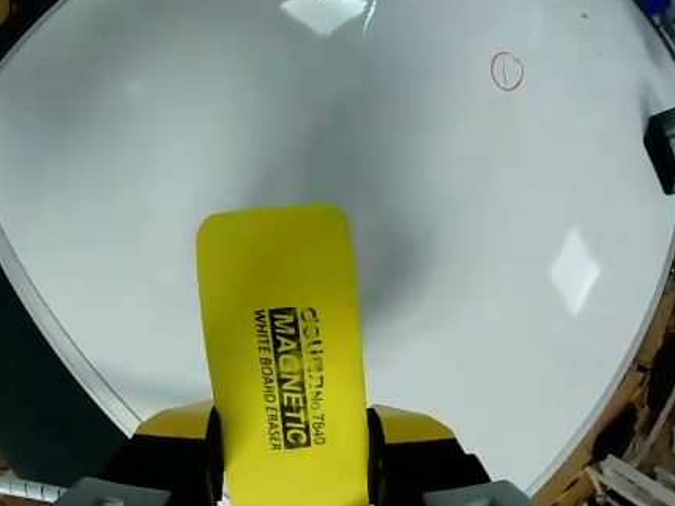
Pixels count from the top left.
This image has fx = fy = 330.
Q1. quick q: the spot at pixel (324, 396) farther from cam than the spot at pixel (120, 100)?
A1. No.

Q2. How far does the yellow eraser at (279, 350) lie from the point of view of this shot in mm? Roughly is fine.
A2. 91 mm.

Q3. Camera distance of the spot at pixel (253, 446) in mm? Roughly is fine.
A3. 84 mm.

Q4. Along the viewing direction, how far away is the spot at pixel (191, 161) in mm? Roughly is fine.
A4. 162 mm.

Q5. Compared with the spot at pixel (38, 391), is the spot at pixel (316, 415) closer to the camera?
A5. Yes.

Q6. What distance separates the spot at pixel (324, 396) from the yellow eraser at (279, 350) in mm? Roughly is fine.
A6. 19 mm.

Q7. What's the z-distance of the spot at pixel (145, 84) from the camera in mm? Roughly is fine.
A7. 159 mm.

